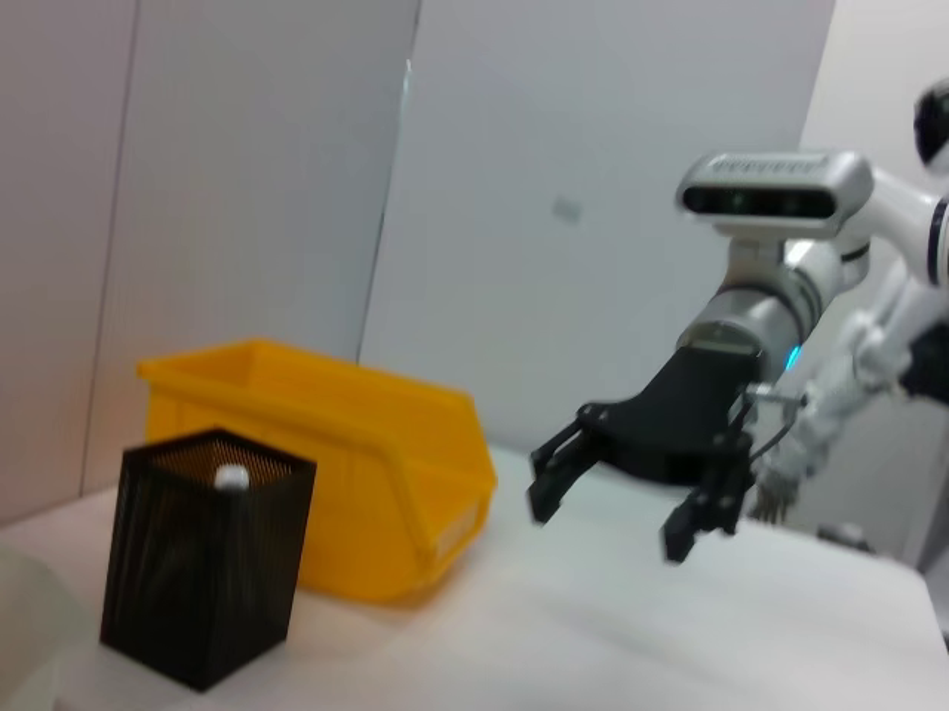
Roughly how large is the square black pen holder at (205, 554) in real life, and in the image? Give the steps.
Actual span ≈ 13.5 cm
Opposite edges: (181, 682), (226, 431)
Span in the image = √((226 − 181)² + (682 − 431)²) = 255 px
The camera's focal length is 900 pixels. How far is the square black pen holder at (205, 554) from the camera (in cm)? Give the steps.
Depth = focal length × actual span ÷ span in the image = 900 × 13.5 ÷ 255 = 47.6 cm
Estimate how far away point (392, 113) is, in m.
0.951
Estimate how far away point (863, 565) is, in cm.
81.7
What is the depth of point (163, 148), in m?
0.638
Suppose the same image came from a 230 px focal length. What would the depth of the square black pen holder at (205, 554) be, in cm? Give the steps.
Depth = focal length × actual span ÷ span in the image = 230 × 13.5 ÷ 255 = 12.2 cm
